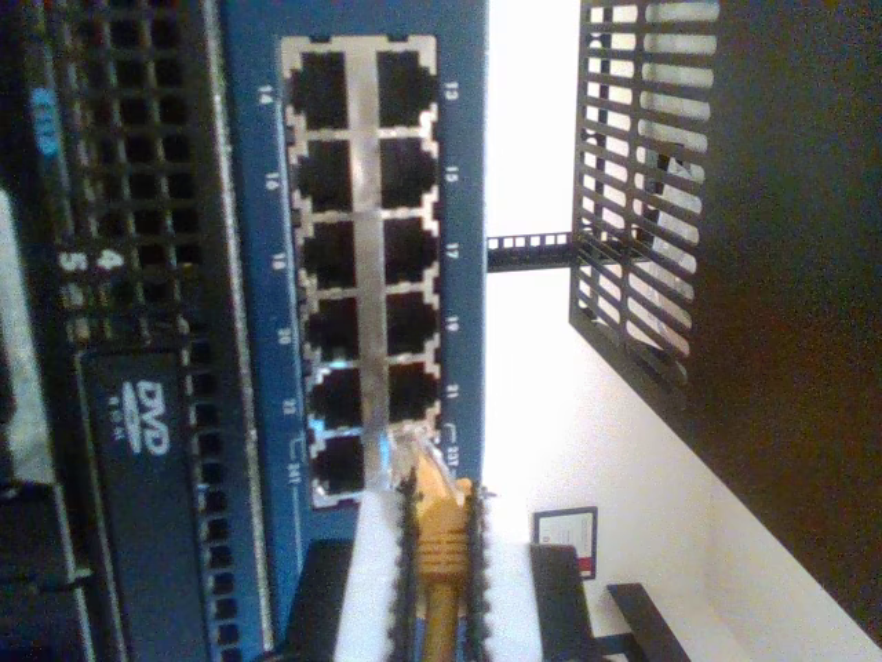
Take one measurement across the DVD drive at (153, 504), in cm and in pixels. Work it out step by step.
Real span: about 1.4 cm
Edge pixels: (105, 510), (191, 500)
Apparent span = sqrt((191 - 105)^2 + (510 - 500)^2) = 87 px
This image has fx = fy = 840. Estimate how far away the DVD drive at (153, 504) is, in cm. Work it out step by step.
Distance from the camera = focal length * real span / apparent span = 840 * 1.4 / 87 = 13.5 cm
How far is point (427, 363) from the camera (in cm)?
16.1
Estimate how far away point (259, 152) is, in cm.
14.1
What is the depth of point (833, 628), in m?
3.036
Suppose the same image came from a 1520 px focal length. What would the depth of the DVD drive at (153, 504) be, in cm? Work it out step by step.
Distance from the camera = focal length * real span / apparent span = 1520 * 1.4 / 87 = 24.5 cm
